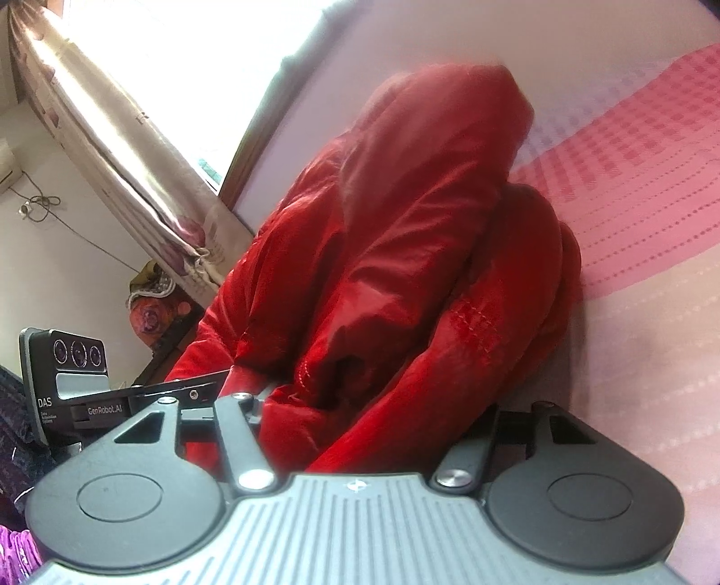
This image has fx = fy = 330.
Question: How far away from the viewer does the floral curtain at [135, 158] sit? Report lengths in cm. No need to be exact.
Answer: ~80 centimetres

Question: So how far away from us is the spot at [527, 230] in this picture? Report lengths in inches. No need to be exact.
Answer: ~3 inches

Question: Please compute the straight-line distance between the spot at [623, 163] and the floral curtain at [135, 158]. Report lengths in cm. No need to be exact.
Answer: ~112 centimetres

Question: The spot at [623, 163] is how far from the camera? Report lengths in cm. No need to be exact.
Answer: ~20 centimetres

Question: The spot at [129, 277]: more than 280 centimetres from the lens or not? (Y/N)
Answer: N

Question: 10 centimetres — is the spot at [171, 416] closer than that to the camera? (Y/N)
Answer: Y

